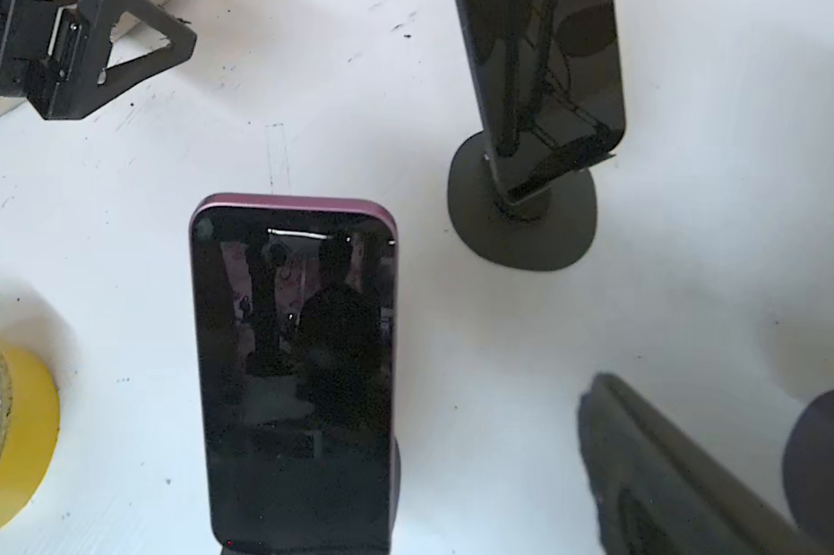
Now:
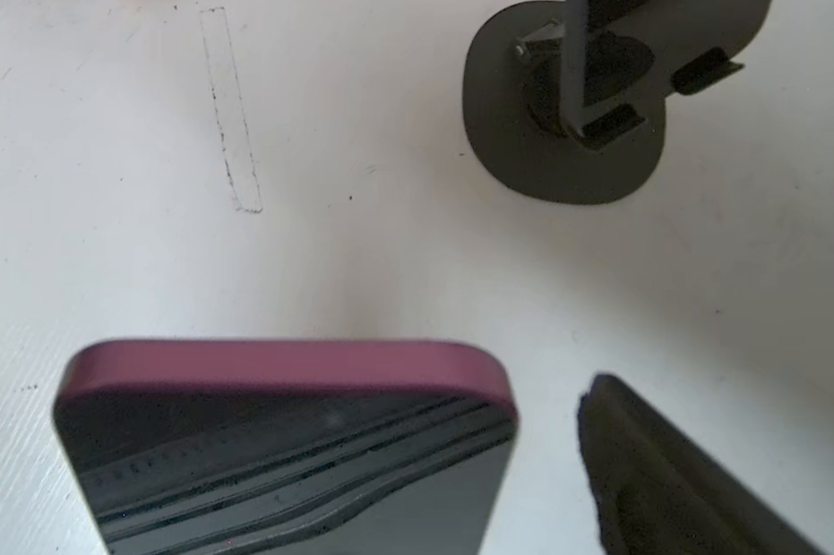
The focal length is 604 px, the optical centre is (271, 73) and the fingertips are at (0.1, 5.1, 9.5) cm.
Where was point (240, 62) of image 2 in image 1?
[291, 161]
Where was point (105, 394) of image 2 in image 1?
[218, 207]
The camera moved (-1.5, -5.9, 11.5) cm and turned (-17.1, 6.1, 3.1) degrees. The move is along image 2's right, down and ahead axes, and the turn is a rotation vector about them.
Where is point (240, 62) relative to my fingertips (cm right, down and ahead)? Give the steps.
Match in image 1: (291, 161)
Lens distortion: small, but non-square pixels can throw off triangulation
Depth by eye: about 26.9 cm
Right of the camera = (x - centre x) * depth / focal length = (240 - 271) * 26.9 / 604 = -1.4 cm
Down from the camera = (y - centre y) * depth / focal length = (62 - 73) * 26.9 / 604 = -0.5 cm
From the fingertips = (right, down, depth) - fingertips = (-1.4, -0.5, 26.9) - (0.1, 5.1, 9.5) = (-1.5, -5.6, 17.4) cm
Between the fingers? no
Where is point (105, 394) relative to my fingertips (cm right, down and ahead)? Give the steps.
Match in image 1: (218, 207)
Lens distortion: small
Corrected for the turn = (218, 207) rotated by (17.1, -6.1, -3.1) degrees = (156, 29)
Disparity in y = 29 - 394 = -365 px
Pixels from centre = 29 - 73 = -44 px
Depth = (focal length * move down - pixels from centre * move ahead) / disparity = (604 * (-5.9) - (-44) * 11.5) / (-365) = (-3563.6 - (-506)) / (-365) = -3057.6 / (-365) = 8.4 cm
Right of the camera: about -2.3 cm
Down from the camera: about 4.2 cm
From the fingertips = (right, down, depth) - fingertips = (-2.3, 4.2, 8.4) - (0.1, 5.1, 9.5) = (-2.4, -0.9, -1.1) cm
Between the fingers? maybe
